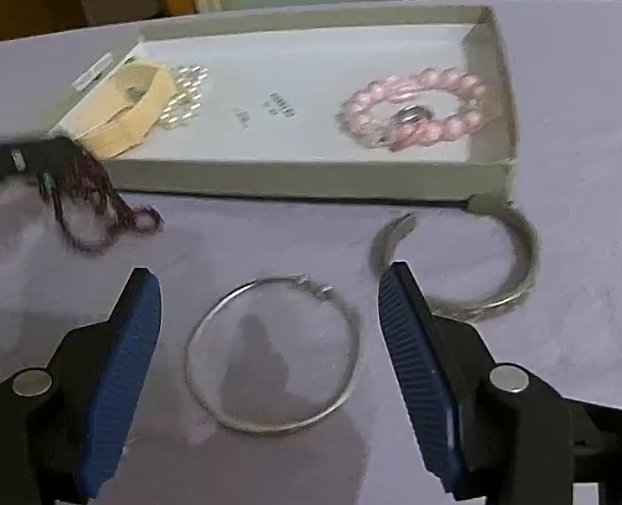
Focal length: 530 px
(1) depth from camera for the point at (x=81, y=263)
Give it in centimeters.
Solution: 25.2 centimeters
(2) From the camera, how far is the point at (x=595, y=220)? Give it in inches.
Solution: 8.7 inches
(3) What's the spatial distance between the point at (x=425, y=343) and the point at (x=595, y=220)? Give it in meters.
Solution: 0.168 meters
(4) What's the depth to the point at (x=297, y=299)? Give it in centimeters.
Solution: 21.9 centimeters
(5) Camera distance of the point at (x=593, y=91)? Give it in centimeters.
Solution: 28.9 centimeters
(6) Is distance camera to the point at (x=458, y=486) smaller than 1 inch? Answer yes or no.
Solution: no
